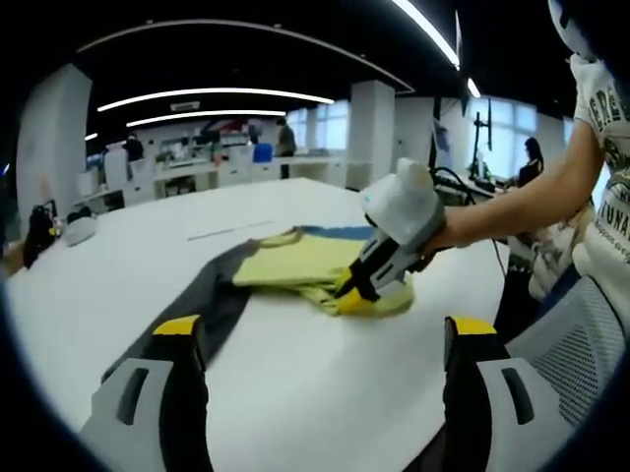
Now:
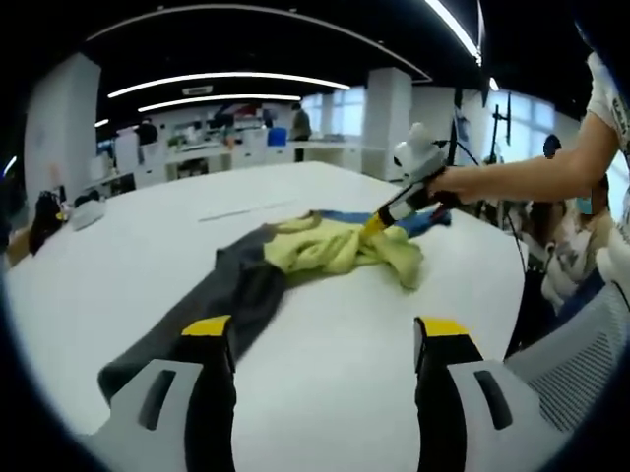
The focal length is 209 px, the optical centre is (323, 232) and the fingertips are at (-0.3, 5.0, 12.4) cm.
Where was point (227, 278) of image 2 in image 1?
[207, 288]
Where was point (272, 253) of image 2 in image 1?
[254, 266]
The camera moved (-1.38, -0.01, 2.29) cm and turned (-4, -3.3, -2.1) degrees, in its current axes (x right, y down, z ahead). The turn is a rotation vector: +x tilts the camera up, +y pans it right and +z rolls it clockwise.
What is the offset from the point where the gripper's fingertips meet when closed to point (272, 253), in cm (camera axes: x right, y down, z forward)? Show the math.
Same point in image 1: (254, 266)
Lens distortion: small
With the camera's turn undone = (254, 266) rotated by (4, 3.3, 2.1) degrees = (267, 248)
Shift in x = 267 − 272 = -5 px, too small to triangulate
Depth by eye ≈ 32.5 cm
Right of the camera ≈ -8.1 cm
Down from the camera ≈ 3.3 cm
Offset = (right, down, depth) − fingertips = (-8.1, 3.3, 32.5) − (-0.3, 5.0, 12.4) = (-7.8, -1.7, 20.1) cm
Between the fingers? no
